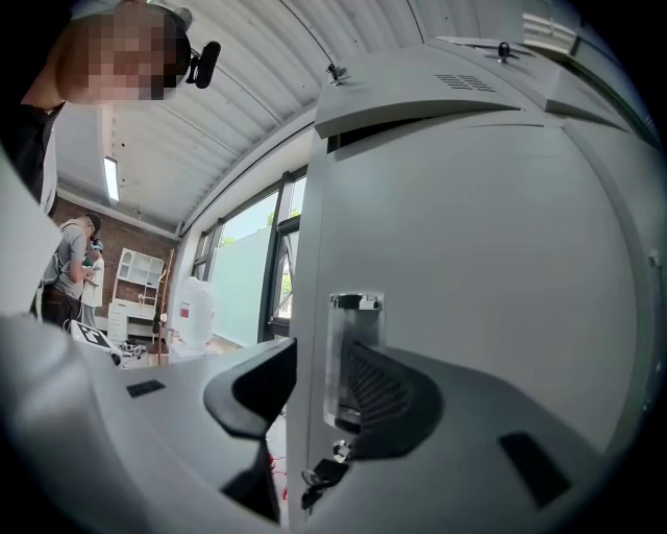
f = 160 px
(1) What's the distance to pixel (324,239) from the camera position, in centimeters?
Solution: The camera is 14.5cm from pixel (324,239).
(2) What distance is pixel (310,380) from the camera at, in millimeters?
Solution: Roughly 115mm.
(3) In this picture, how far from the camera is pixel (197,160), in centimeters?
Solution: 150.5cm.
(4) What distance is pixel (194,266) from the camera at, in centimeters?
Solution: It's about 272.3cm away.
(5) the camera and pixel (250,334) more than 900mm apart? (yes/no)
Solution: Yes.
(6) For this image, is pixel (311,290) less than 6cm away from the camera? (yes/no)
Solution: No.
